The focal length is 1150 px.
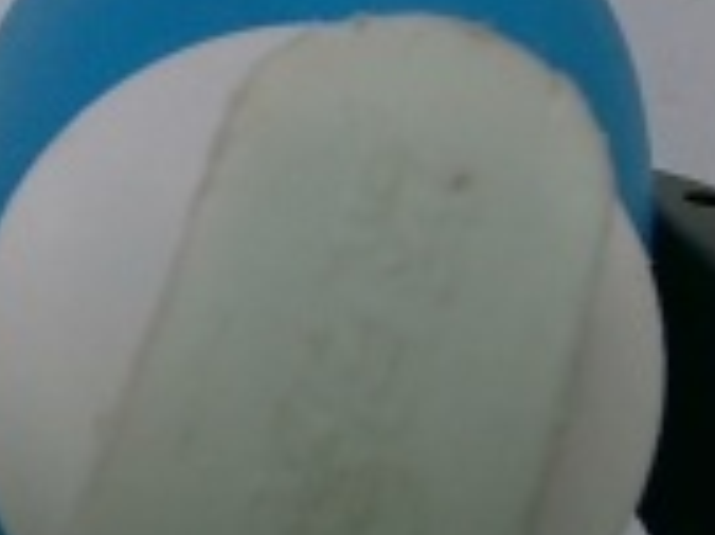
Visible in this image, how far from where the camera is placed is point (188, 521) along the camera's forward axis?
0.067m

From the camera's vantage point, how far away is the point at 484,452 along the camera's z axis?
0.230ft

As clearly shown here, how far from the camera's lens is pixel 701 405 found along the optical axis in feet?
0.325

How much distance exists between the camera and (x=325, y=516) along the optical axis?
0.225 feet

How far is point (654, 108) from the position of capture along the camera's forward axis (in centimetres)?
25.1

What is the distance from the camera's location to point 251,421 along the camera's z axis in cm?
6.7

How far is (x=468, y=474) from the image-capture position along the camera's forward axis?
0.229ft

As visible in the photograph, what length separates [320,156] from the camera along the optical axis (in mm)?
67

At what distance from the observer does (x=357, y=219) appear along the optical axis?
0.221ft
